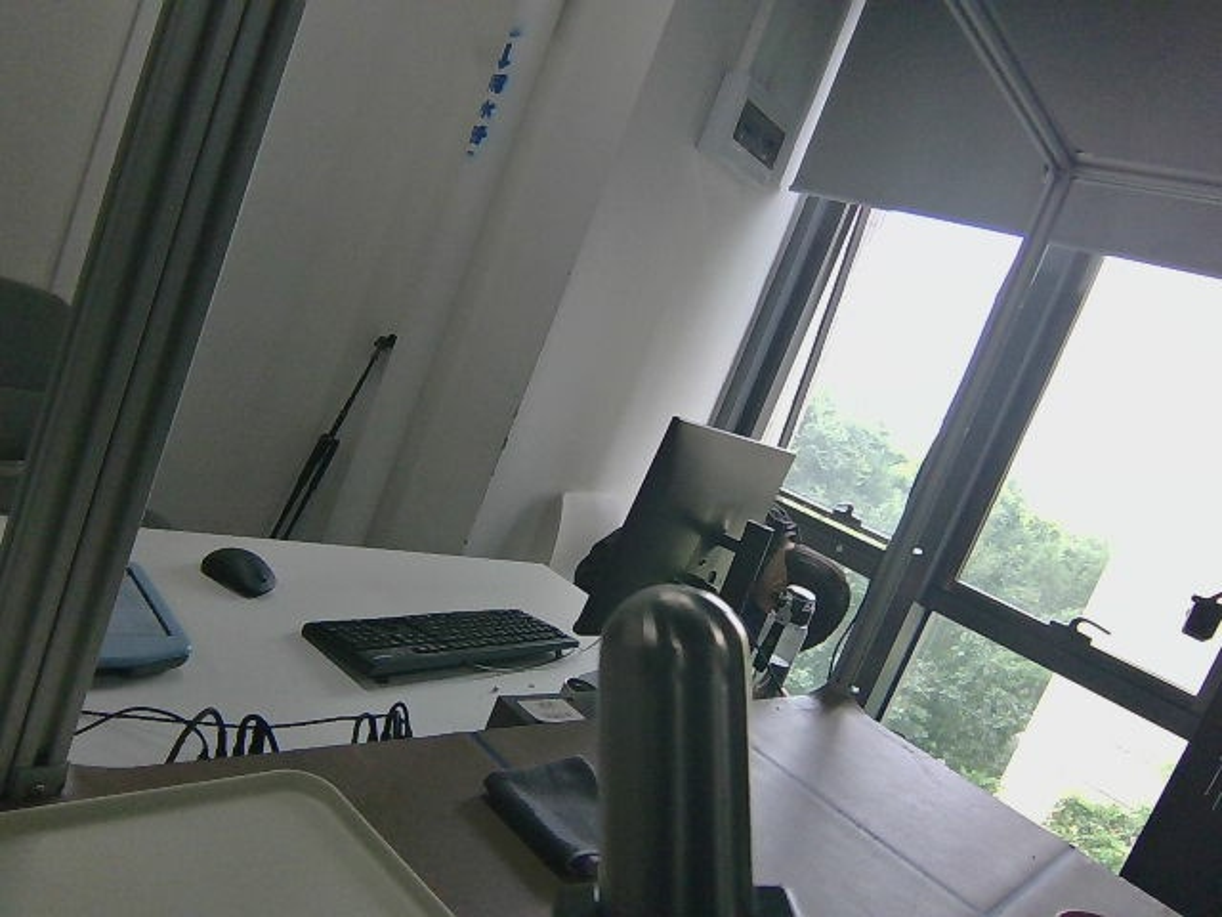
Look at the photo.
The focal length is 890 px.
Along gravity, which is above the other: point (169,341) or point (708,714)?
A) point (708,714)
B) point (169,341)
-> A
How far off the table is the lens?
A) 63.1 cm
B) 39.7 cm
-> B
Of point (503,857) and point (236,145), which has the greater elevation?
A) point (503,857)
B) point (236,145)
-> B
